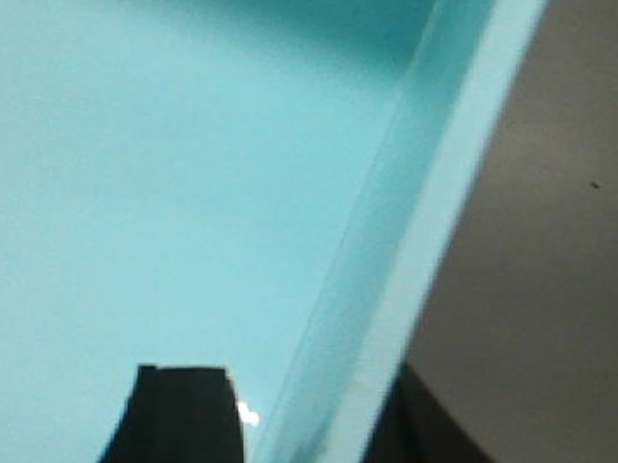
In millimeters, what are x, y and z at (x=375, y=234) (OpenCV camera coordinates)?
(12, 0, 151)

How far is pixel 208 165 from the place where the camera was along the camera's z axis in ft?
0.635

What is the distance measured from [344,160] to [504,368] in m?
0.816

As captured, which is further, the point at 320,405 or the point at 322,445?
the point at 320,405

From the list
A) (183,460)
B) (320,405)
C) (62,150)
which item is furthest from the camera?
(62,150)

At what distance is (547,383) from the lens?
0.936 m

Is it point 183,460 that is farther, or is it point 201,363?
point 201,363

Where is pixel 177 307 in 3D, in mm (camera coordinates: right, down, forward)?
(-31, 18, 199)

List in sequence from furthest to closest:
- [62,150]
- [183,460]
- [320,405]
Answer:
1. [62,150]
2. [320,405]
3. [183,460]

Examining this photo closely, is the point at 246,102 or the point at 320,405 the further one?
the point at 246,102

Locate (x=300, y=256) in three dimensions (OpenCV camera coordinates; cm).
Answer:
(-0.2, 0.6, 20.1)

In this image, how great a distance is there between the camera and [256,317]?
0.202 meters

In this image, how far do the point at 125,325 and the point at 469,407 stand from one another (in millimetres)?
994

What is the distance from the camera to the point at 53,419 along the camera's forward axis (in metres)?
0.204

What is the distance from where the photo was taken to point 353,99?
7.79 inches

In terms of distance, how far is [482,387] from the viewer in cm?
100.0

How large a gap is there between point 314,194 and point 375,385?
4.21 inches

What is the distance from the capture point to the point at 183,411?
0.329 feet

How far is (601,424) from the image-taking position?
1181mm

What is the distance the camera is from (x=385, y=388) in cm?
9.6

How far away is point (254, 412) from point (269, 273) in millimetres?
33
